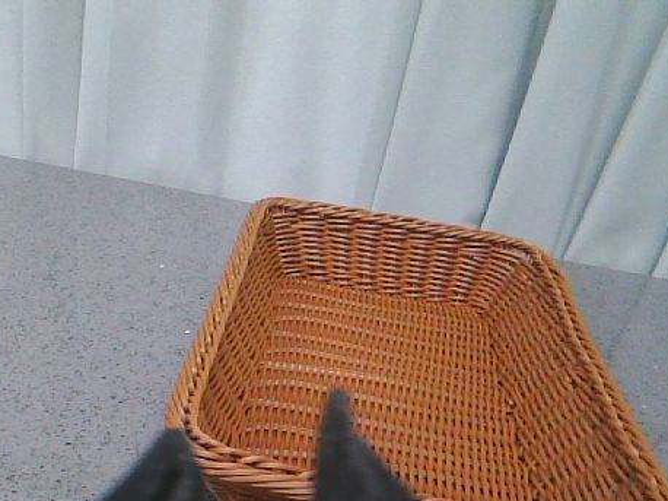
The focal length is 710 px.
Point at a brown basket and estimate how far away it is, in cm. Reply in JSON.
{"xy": [454, 336], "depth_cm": 55.3}
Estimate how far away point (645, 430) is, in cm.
50.6
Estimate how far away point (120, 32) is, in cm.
68.1
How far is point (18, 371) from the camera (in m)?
0.45
